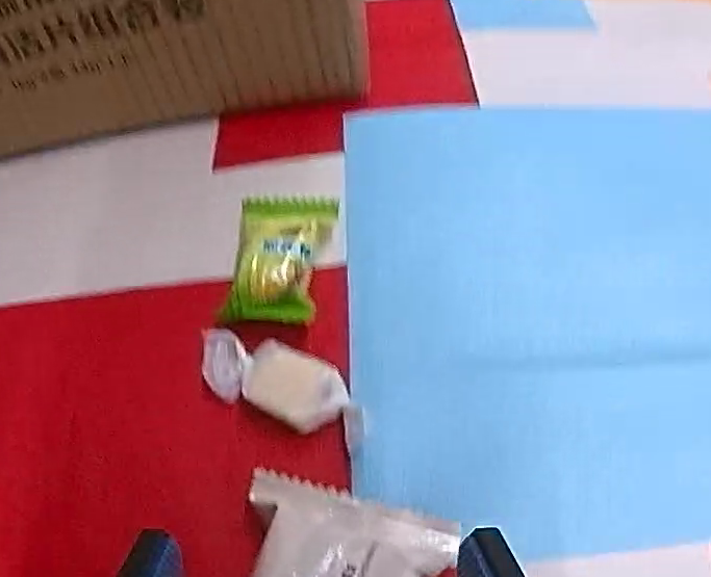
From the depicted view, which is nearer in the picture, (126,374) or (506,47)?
(126,374)

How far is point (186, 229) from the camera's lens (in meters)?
0.206

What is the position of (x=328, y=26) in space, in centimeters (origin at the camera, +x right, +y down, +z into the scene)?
(-0.8, -8.6, 19.7)

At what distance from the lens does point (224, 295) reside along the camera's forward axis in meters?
0.190

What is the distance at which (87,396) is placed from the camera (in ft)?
0.577

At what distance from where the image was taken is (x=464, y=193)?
7.90 inches

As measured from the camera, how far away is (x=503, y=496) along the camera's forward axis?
0.147m

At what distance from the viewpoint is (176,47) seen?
0.201m

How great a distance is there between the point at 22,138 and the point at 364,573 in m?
0.213

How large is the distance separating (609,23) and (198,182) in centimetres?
18.5

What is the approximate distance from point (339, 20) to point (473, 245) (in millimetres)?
84

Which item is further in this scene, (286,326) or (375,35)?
(375,35)

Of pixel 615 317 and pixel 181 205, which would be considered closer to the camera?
pixel 615 317

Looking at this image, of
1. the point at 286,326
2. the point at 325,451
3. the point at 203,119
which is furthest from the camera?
the point at 203,119

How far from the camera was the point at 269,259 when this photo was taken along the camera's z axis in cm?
17.7

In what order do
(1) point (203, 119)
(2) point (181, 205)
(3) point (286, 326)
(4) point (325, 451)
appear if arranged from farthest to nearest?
(1) point (203, 119)
(2) point (181, 205)
(3) point (286, 326)
(4) point (325, 451)

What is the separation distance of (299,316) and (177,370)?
40 millimetres

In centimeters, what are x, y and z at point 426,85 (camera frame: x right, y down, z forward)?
(2.7, -7.6, 23.2)

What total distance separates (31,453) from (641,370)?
0.175m

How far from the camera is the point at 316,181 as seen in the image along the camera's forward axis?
0.210 meters

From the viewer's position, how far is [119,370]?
7.07 inches

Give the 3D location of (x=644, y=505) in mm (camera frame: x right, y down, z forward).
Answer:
(73, 52, 141)

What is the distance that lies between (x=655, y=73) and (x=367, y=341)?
164 mm
